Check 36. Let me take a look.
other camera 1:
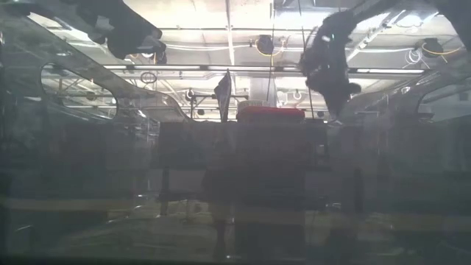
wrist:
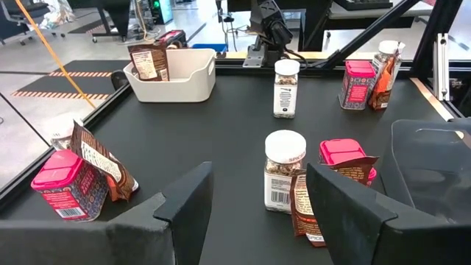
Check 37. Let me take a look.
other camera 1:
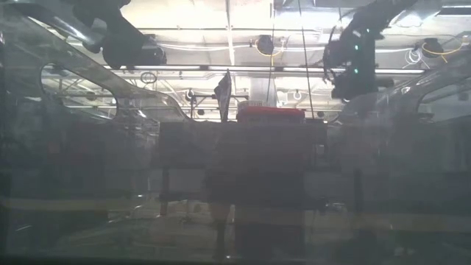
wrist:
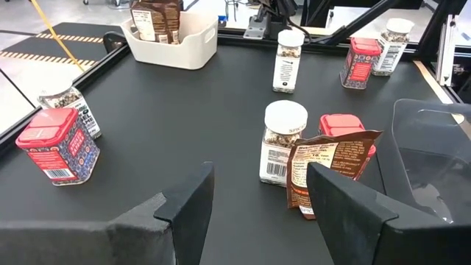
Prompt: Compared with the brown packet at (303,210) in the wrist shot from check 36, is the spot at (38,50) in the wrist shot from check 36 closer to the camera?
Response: nope

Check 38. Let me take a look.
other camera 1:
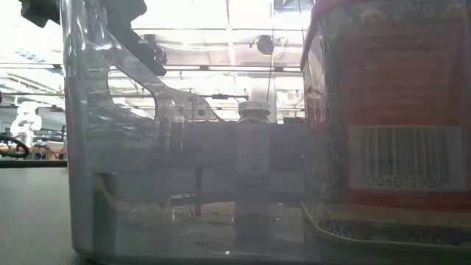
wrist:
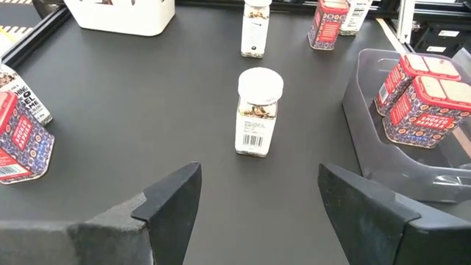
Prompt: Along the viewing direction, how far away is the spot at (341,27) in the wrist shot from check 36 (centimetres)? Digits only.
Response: 88.9

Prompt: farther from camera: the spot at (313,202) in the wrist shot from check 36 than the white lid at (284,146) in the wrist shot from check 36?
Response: nope

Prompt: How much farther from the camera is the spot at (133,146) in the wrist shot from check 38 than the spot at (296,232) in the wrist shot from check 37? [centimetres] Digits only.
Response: 4.2

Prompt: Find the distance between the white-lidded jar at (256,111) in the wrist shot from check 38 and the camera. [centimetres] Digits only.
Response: 24.5

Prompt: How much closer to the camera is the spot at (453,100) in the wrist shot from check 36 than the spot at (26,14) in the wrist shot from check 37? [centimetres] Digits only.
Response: 290.5

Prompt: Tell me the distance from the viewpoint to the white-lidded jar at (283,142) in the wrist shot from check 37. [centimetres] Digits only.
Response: 25.7

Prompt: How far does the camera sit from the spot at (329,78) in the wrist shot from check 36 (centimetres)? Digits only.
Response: 61.0

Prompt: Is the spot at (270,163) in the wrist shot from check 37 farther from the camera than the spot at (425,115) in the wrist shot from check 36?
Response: nope

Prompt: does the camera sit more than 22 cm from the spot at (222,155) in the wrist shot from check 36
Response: yep

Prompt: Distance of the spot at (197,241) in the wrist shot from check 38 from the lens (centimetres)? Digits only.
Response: 24.2

